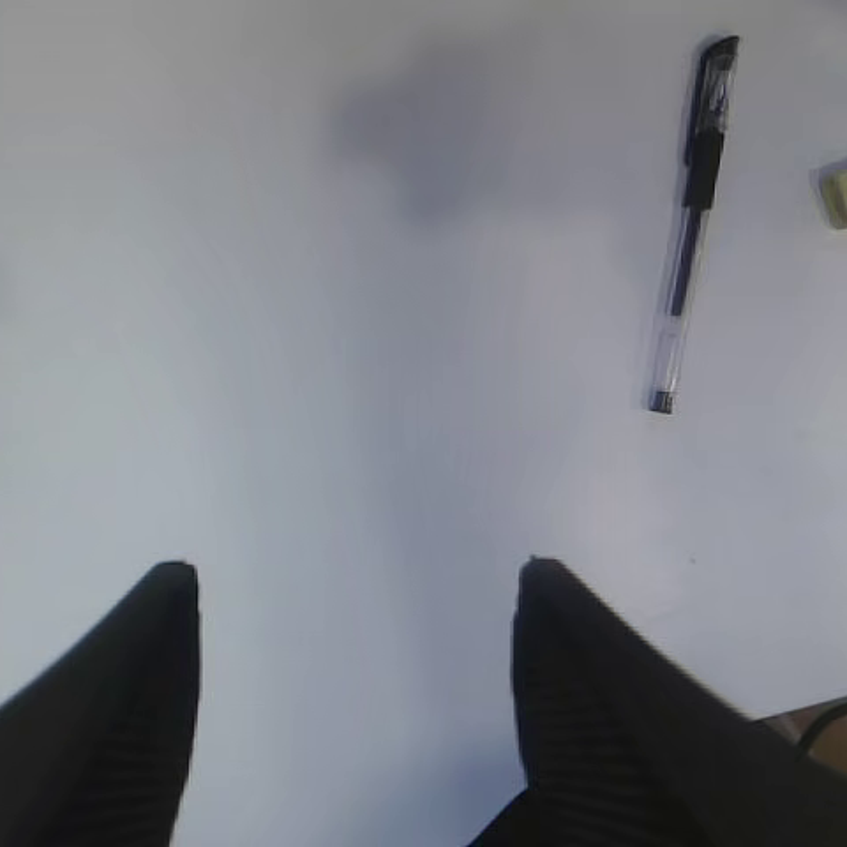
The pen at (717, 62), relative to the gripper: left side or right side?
Right, no doubt.

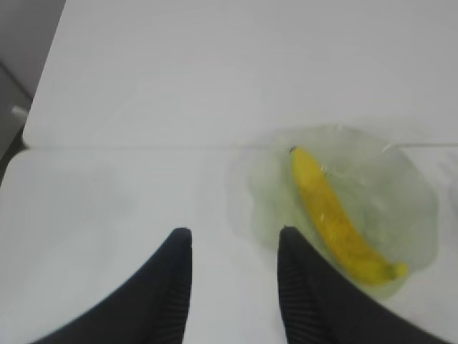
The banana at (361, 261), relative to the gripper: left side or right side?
Right, no doubt.

